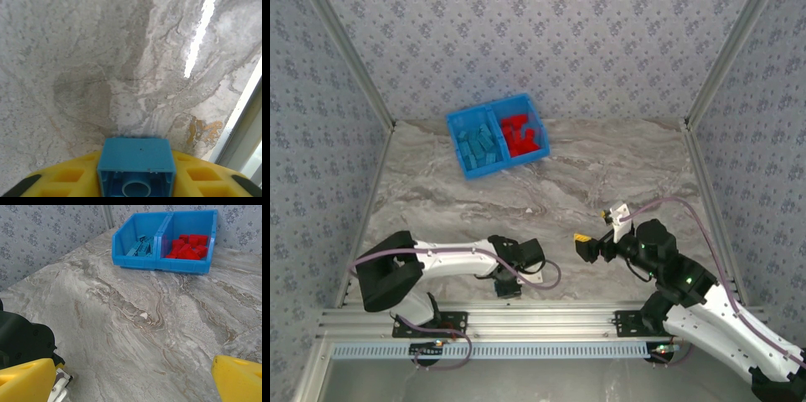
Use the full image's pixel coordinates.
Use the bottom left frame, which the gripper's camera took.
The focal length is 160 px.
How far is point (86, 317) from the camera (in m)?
0.441
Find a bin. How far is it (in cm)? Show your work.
Pixel: (179, 265)
Edge pixels: (112, 235), (214, 242)
Size in the image = sqrt((214 - 112)**2 + (242 - 235)**2) = 102 px
True size ~ 30.3 cm
Distance from the camera = focal length * true size / size in the image = 160 * 30.3 / 102 = 47.5 cm
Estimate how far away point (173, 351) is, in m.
0.336
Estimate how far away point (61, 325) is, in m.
0.437
